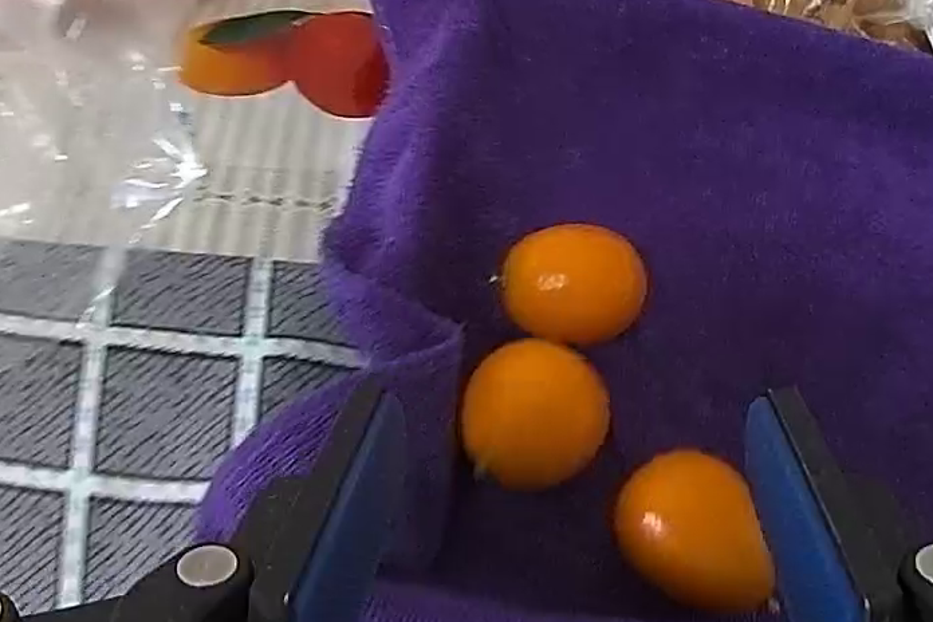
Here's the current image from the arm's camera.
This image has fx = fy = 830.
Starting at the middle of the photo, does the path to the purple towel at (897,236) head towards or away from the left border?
away from
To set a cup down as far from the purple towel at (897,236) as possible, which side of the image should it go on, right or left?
left
